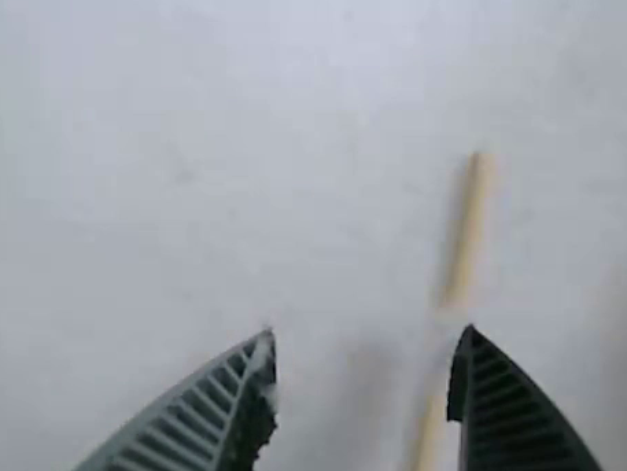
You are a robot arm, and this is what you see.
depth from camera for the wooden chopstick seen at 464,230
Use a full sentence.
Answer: The distance from the camera to the wooden chopstick seen at 464,230 is 161 mm.
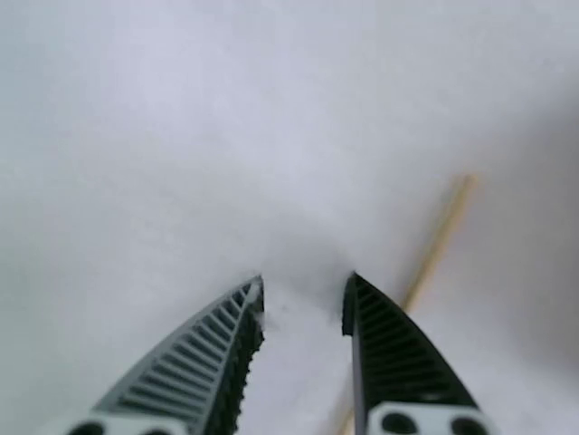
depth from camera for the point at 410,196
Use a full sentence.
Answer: The distance from the camera to the point at 410,196 is 132 mm.
